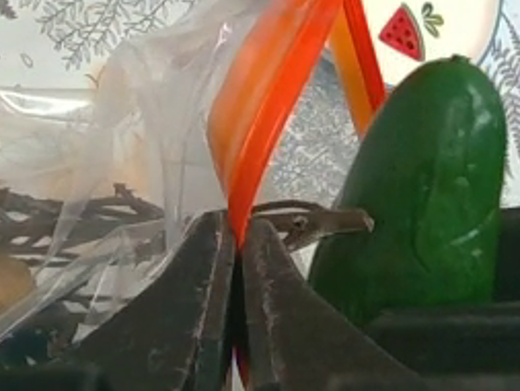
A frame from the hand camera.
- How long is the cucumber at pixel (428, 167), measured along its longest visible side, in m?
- 0.051 m
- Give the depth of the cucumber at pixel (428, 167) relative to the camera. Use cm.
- 16.6 cm
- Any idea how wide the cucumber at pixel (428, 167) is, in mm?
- 32 mm
